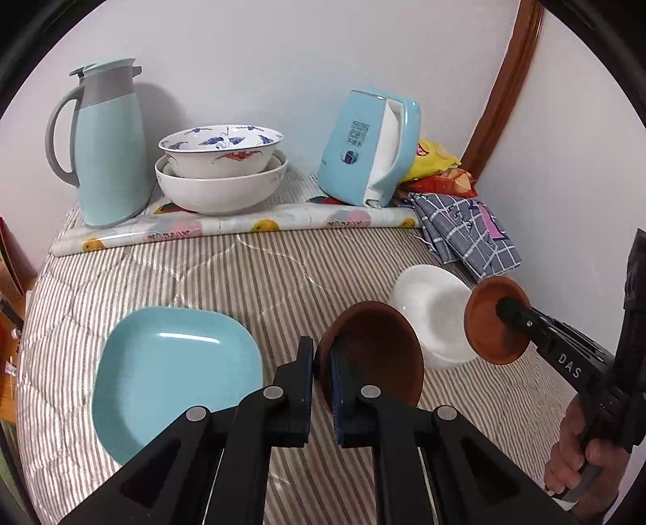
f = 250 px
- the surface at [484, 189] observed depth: 59.3 centimeters.
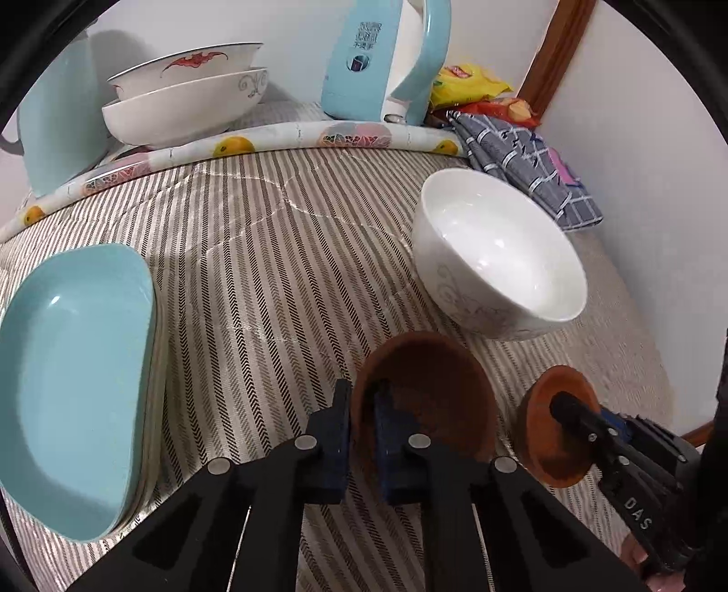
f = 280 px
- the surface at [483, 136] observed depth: 25.5 centimeters.
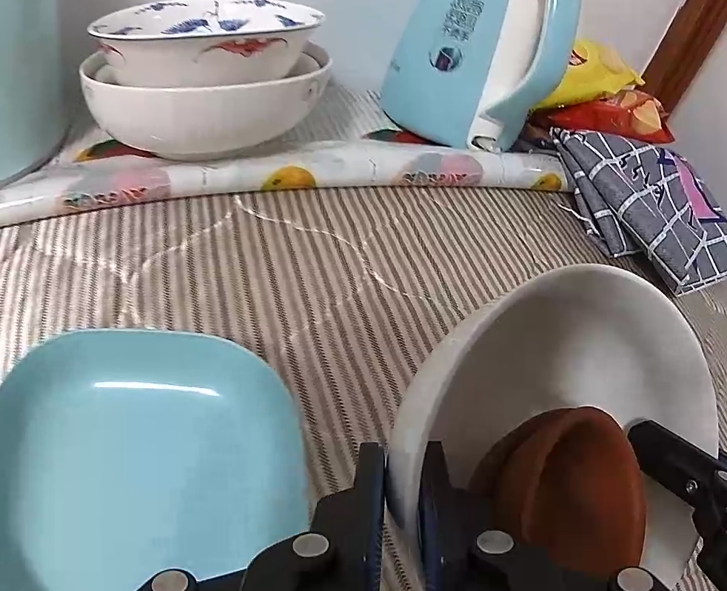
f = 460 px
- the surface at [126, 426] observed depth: 17.9 centimeters.
